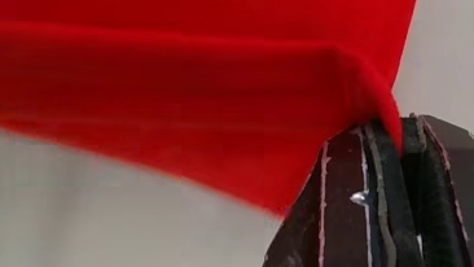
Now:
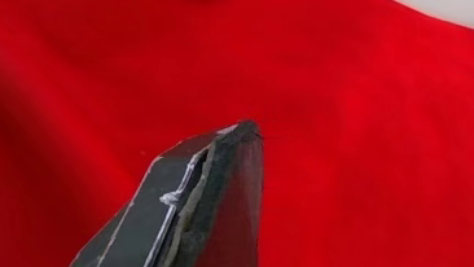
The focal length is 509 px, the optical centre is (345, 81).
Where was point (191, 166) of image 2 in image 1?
on the gripper
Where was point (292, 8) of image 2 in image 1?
out of view
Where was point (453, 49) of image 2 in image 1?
out of view
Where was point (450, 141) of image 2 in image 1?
out of view
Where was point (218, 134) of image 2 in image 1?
on the gripper
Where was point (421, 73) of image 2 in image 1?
out of view
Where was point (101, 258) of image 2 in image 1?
on the gripper
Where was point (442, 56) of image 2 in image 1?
out of view
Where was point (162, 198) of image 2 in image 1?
on the gripper
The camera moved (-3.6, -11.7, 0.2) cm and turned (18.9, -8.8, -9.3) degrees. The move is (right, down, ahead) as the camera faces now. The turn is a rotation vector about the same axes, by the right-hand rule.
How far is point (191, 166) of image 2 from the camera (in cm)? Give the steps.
In image 1: it moves with the camera, so can't triangulate
Depth ≈ 7.3 cm
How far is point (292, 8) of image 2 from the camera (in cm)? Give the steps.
In image 1: out of view, so can't triangulate
Depth ≈ 17.8 cm
